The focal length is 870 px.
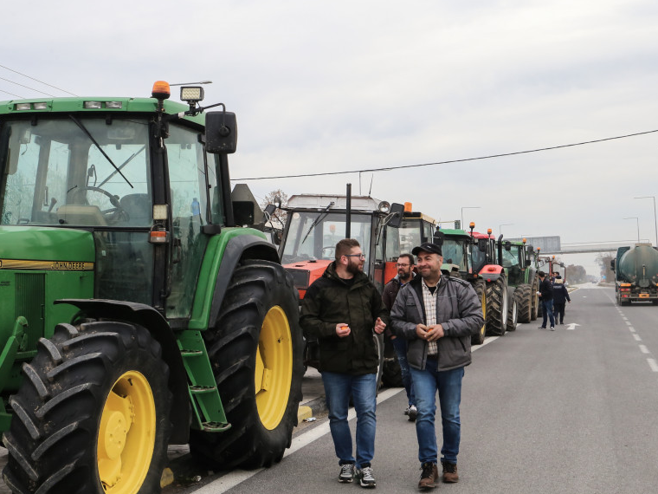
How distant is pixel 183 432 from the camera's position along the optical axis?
18.3ft

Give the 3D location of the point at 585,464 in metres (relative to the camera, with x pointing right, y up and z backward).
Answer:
(2.12, -1.79, -7.17)

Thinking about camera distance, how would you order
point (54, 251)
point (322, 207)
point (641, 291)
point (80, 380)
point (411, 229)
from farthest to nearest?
point (641, 291) > point (411, 229) > point (322, 207) > point (54, 251) > point (80, 380)

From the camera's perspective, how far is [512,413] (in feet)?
32.1

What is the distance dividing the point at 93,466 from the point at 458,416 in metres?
3.03

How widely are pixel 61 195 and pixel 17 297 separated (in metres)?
1.03

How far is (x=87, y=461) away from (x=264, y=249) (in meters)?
3.31

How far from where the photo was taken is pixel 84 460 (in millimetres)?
4414

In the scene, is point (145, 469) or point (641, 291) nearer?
point (145, 469)

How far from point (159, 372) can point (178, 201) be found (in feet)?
4.89

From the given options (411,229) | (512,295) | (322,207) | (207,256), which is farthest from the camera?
(512,295)

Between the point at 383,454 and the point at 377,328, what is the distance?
1610mm

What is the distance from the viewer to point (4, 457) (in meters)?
7.04

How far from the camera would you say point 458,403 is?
665cm

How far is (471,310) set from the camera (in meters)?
6.61

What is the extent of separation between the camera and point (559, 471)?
689 centimetres

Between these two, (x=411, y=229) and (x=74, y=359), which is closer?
(x=74, y=359)

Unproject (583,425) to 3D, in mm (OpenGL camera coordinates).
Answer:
(2637, -1844, -9017)

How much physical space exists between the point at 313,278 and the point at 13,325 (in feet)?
20.4

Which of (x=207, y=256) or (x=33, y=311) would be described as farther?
(x=207, y=256)

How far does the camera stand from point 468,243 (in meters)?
21.3

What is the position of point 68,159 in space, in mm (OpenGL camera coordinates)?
(-1784, 596, -5910)

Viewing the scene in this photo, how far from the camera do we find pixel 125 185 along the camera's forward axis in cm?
587
